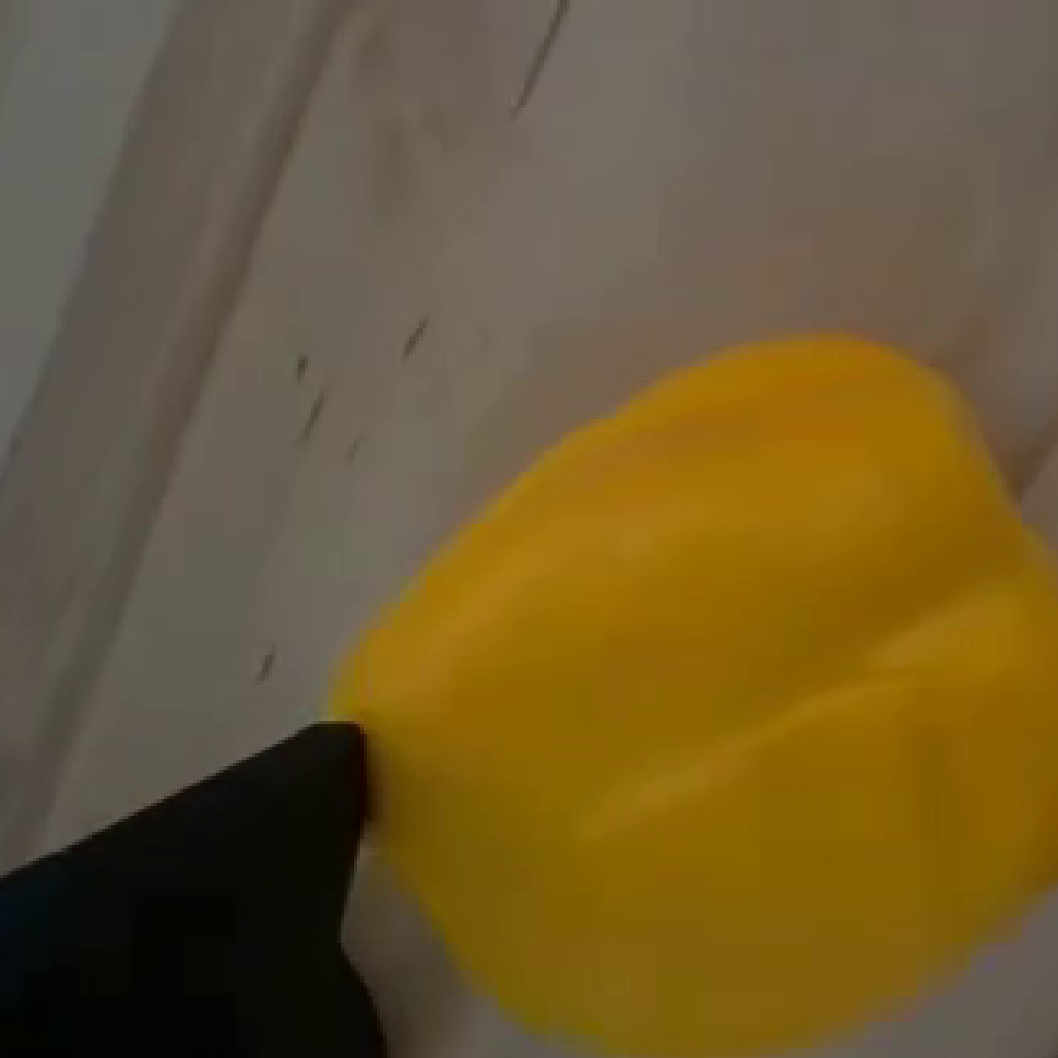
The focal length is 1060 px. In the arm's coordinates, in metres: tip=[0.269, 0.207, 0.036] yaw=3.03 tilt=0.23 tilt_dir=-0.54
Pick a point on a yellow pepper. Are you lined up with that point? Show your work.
Yellow pepper: at (722, 686)
Spot straight below the gripper: (761, 784)
Gap right in the image: about -0.003 m
Gap up in the image: about 0.014 m
Image right, in the arm's axes = (cos(yaw), sin(yaw)) = (cos(3.03), sin(3.03)) = (-0.994, 0.111)
Image up, in the arm's axes = (-sin(yaw), cos(yaw)) = (-0.111, -0.994)
Move = gap right * image right + gap up * image up = -0.003 * (-0.994, 0.111) + 0.014 * (-0.111, -0.994) = (0.001, -0.014) m
New position = tip + move = (0.269, 0.207) + (0.001, -0.014) = (0.270, 0.193) m
Distance to move = sqrt(0.001^2 + (-0.014)^2) = 0.014 m
Lined up (within 0.02 m)? 0.014 < 0.02, so yes
